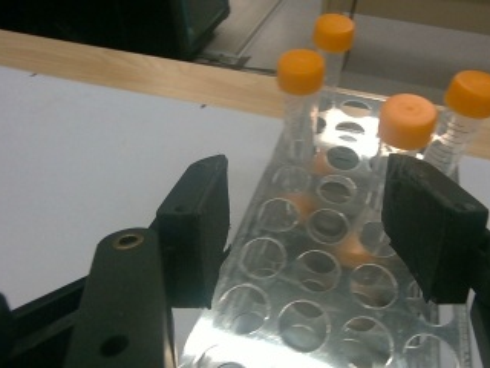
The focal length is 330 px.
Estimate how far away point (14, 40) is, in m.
0.45
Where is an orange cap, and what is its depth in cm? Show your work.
Position in the image: (475, 92)
Edge pixels: (466, 116), (484, 72)
Apparent size = √((484 - 466)² + (116 - 72)²) = 48 px
True size ≈ 2.1 cm
Depth = focal length · true size / apparent size = 330 · 2.1 / 48 = 14.4 cm
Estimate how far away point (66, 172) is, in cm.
26.9
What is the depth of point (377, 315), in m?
0.13
